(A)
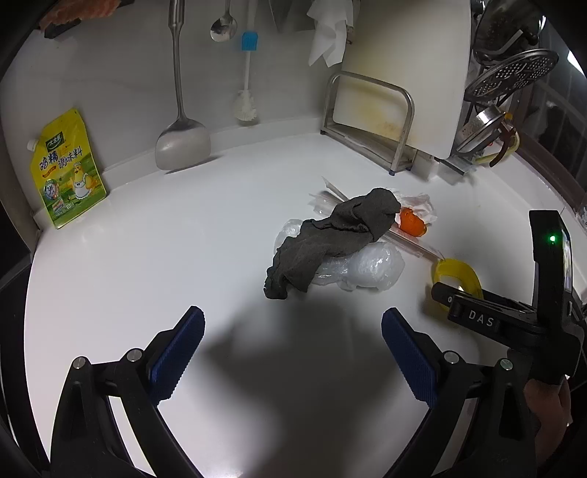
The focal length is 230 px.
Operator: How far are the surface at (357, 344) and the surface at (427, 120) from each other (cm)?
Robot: Straight line: 35.9 cm.
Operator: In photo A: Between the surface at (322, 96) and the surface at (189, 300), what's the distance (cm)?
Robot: Just about 49.7 cm.
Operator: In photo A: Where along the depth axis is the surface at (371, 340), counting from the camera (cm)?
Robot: It's roughly 17.7 cm from the lens.
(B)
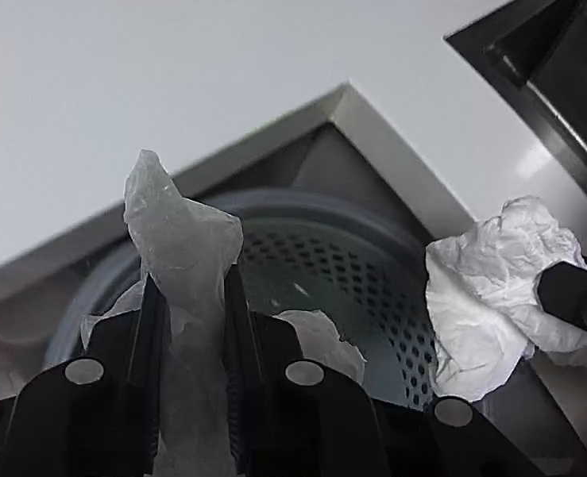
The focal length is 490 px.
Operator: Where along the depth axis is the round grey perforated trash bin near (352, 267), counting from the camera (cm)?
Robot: 34.4 cm.
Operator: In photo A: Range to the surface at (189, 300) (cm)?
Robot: Estimated at 18.8 cm.
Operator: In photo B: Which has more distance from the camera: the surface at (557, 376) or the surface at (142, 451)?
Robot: the surface at (557, 376)
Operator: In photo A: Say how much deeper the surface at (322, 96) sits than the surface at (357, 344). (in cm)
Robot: Close to 26.4 cm.
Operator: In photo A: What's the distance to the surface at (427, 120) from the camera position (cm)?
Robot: Roughly 28.5 cm from the viewpoint.
